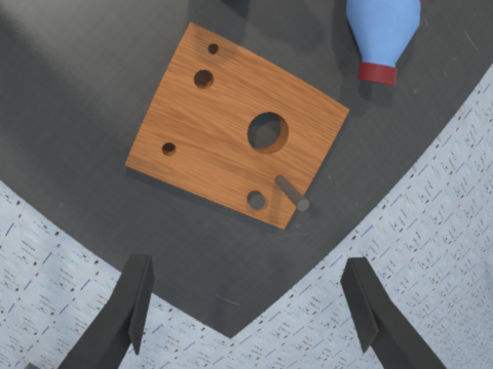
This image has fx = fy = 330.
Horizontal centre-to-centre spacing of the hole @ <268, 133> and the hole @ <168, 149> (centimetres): 7.2 cm
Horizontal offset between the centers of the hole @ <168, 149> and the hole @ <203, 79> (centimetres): 5.4 cm
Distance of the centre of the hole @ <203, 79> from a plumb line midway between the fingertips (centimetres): 5.1 cm
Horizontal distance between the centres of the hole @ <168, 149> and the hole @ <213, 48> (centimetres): 7.6 cm
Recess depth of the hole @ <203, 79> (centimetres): 1.7 cm
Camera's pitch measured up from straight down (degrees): 24°
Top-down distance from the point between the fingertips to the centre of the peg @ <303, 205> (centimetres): 6.2 cm
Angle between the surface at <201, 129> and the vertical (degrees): 90°
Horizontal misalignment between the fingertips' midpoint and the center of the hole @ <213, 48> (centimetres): 7.2 cm
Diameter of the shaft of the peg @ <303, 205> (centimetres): 0.8 cm
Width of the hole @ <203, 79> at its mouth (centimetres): 1.4 cm
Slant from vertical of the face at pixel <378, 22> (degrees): 42°
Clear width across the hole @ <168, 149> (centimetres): 1.0 cm
